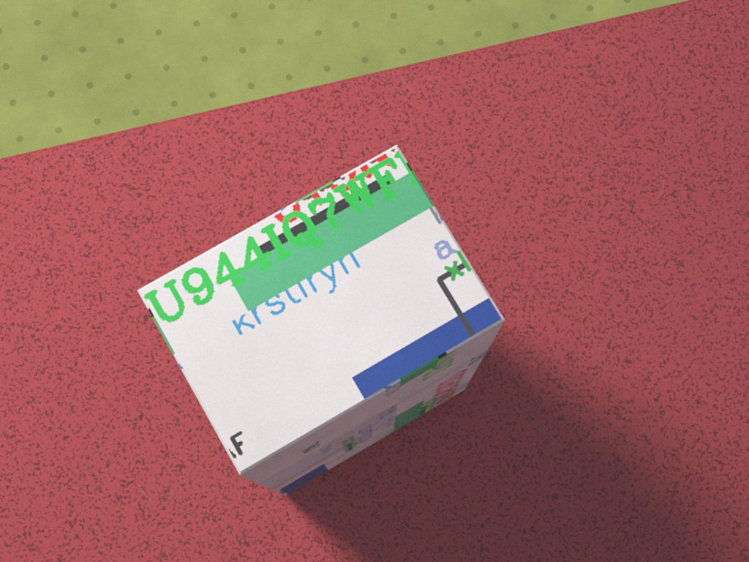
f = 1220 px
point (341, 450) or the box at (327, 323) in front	the box at (327, 323)
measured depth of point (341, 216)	0.378 m
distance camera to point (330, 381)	0.368 m
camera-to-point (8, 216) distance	0.565 m
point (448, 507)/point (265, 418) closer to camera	point (265, 418)
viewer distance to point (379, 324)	0.371 m
